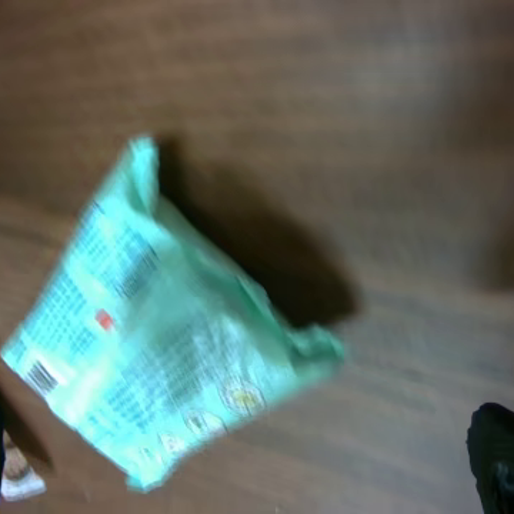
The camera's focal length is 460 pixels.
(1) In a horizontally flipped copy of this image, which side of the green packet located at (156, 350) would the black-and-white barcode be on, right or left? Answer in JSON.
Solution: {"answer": "right"}
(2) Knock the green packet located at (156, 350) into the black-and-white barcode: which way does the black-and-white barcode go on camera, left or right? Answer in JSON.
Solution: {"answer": "left"}
